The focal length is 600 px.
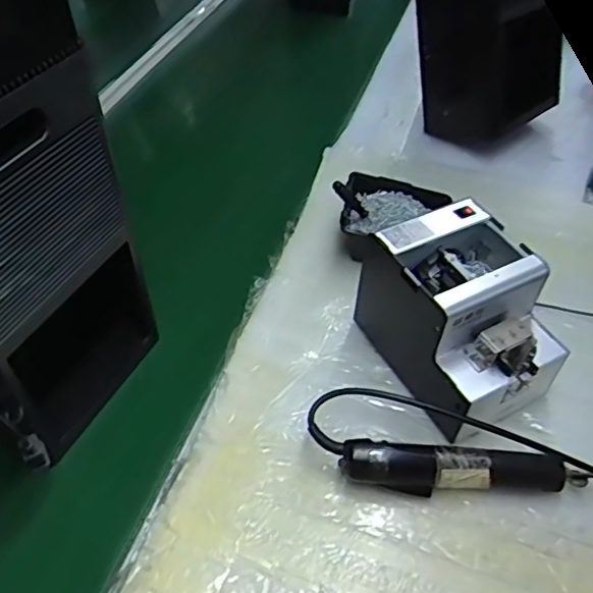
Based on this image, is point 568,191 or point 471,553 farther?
point 568,191

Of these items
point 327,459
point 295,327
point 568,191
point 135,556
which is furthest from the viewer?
point 568,191

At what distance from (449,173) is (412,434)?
481mm

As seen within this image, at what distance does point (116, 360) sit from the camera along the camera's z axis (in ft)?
2.134

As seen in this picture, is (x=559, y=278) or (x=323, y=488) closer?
(x=323, y=488)

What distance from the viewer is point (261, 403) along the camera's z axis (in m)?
0.623

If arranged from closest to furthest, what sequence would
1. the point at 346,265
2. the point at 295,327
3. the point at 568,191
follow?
1. the point at 295,327
2. the point at 346,265
3. the point at 568,191

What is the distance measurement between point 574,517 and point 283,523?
0.262m

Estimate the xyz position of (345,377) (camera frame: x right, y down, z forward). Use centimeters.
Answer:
(5.4, 8.8, 65.4)

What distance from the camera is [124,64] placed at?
1683mm

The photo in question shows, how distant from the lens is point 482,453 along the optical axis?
553mm

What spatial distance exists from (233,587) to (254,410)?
0.172 m

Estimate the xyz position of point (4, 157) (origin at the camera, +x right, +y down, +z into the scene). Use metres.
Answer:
(-0.205, -0.098, 0.424)

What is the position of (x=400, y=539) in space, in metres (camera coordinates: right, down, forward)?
(0.092, 0.214, 0.531)

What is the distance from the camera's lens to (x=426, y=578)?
1.672 ft

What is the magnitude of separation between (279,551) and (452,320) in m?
0.253

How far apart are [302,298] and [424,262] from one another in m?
0.163

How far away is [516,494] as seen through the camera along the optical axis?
0.556 metres

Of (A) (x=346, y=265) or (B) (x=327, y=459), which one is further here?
(A) (x=346, y=265)

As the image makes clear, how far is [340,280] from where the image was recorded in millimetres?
750

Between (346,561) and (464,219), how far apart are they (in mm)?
343

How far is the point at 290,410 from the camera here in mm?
615

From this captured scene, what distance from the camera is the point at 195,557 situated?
0.513 metres
